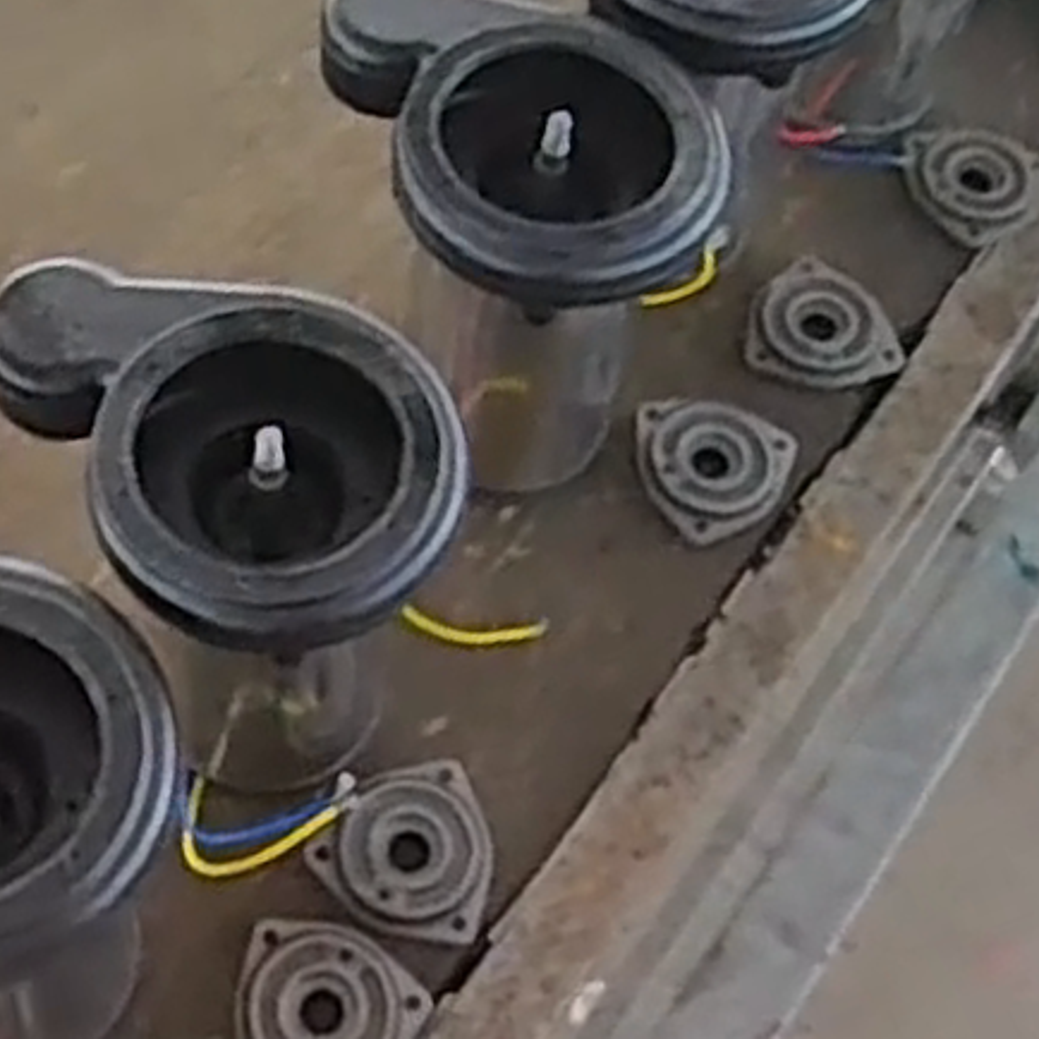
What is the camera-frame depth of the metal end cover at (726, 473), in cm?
74.5
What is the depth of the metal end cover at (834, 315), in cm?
79.7
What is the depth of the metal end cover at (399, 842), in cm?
65.0
